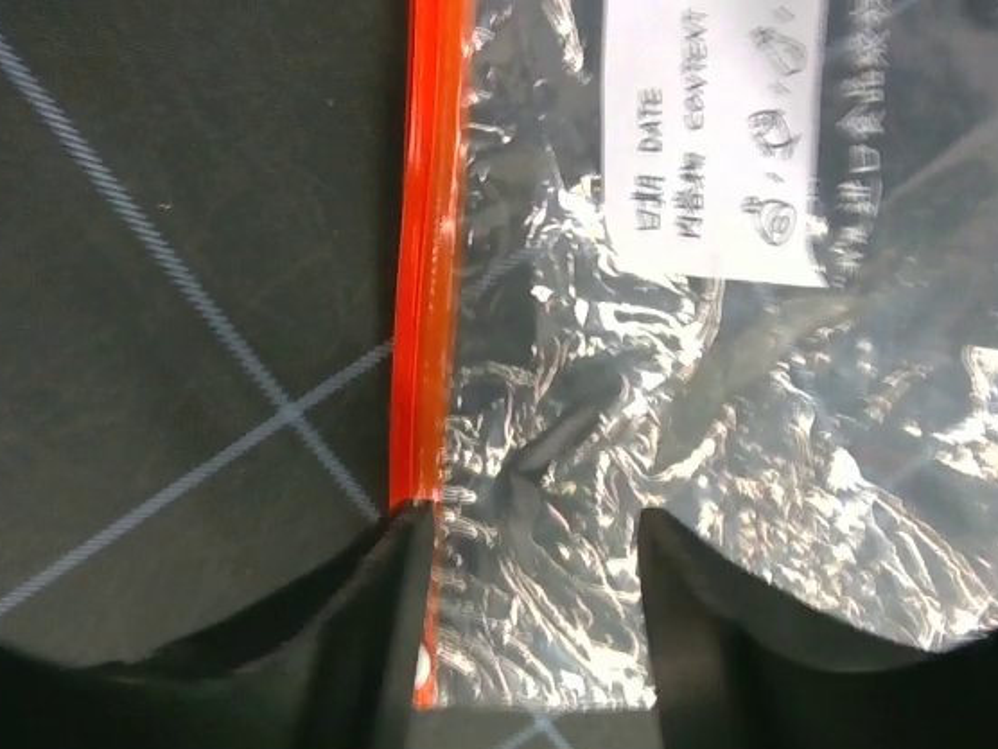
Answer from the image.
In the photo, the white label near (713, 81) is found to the right of the gripper.
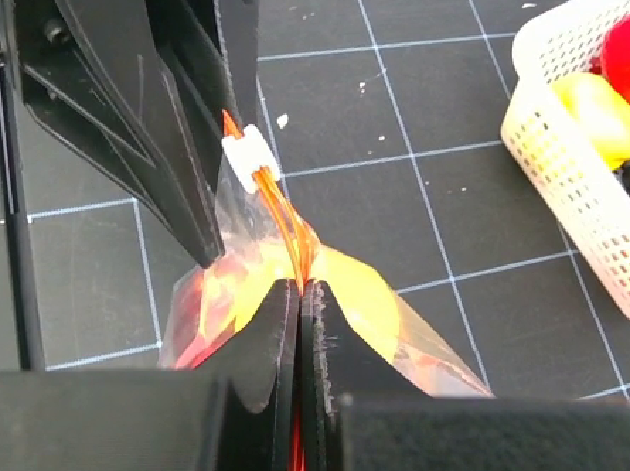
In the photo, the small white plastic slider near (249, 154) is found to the left of the gripper.
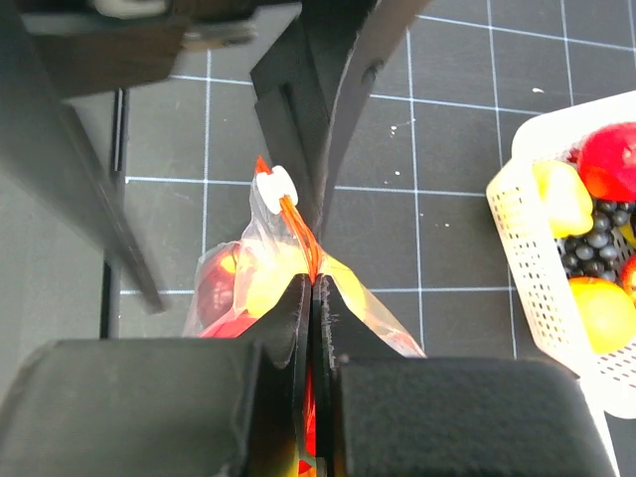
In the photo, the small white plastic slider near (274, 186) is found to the left of the gripper.
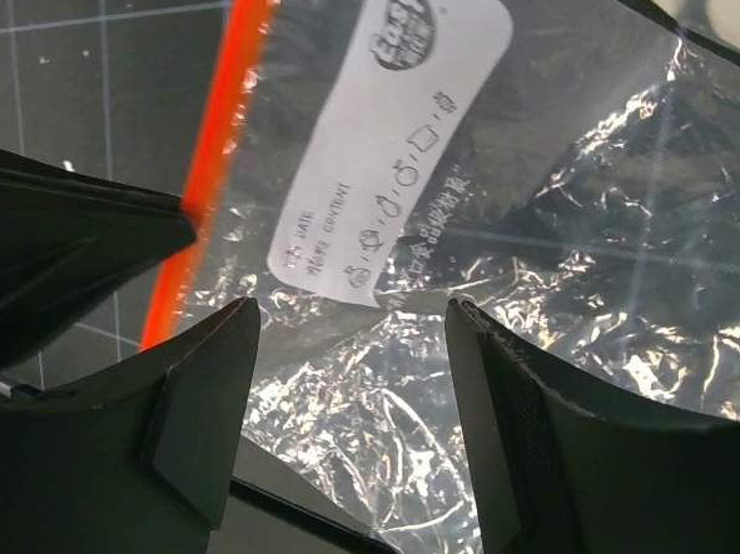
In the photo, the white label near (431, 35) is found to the right of the gripper.
